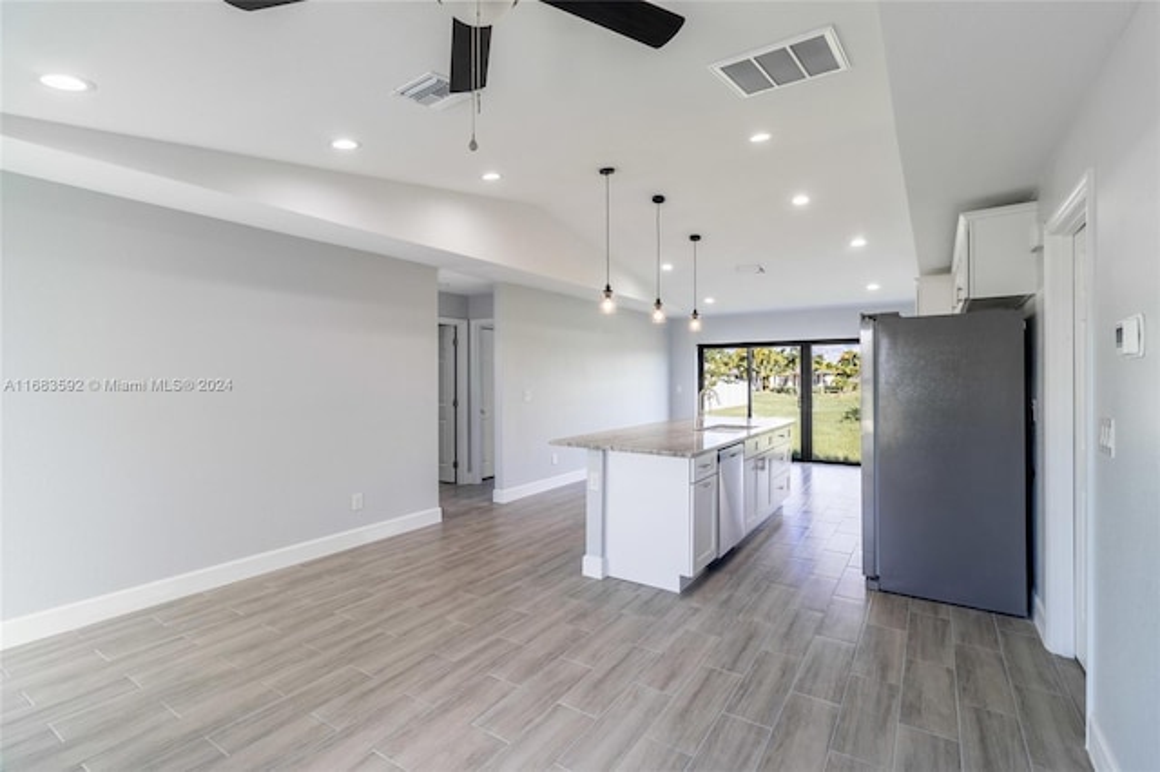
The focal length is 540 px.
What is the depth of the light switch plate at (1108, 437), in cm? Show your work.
Endpoints: (1108, 417), (1108, 456)
Real size: about 13.1 cm
Size in the image = 456 - 417 = 39 px
Distance from the camera = focal length * real size / size in the image = 540 * 13.1 / 39 = 181.4 cm
